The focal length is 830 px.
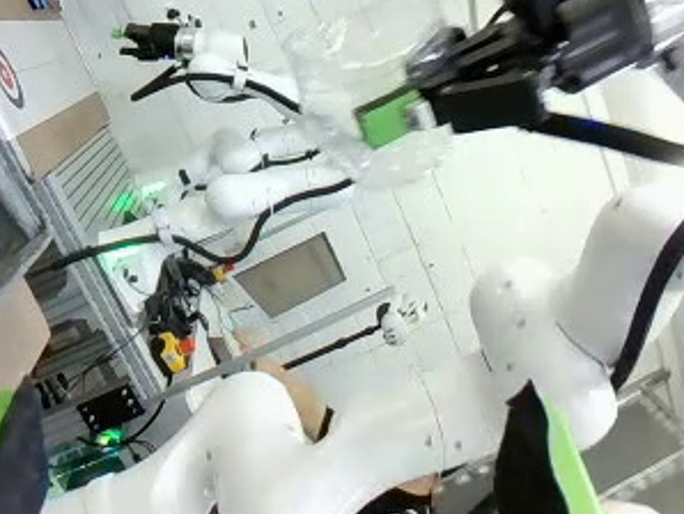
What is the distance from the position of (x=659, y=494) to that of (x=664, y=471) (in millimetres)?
154

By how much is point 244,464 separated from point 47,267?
116.8 cm

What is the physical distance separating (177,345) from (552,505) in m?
2.022

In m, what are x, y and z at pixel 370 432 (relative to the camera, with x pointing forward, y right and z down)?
(0.831, 0.031, 0.177)

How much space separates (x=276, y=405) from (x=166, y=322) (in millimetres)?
1227

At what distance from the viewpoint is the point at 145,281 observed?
2.090m

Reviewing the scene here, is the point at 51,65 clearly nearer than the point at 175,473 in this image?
No

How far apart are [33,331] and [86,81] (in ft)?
6.351

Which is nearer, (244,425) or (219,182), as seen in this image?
(244,425)

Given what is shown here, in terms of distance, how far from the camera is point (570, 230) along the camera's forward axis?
3.776m

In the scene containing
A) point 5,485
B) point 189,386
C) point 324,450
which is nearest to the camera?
point 5,485

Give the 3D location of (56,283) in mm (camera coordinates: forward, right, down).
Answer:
(1892, -671, 68)

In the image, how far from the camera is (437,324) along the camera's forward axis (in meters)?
3.812

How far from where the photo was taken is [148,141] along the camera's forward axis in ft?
11.133

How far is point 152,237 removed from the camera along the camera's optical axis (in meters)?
2.115

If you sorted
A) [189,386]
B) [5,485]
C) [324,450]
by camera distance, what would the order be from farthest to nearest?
[189,386], [324,450], [5,485]

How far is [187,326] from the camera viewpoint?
7.209 feet

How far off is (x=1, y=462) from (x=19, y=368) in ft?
2.679

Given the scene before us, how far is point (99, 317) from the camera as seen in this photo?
1.889 meters

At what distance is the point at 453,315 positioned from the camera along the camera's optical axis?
12.504ft

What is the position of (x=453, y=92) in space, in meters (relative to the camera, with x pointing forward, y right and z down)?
(0.464, 0.064, -0.092)

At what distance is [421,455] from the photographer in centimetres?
82.3

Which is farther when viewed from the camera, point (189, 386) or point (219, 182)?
point (219, 182)
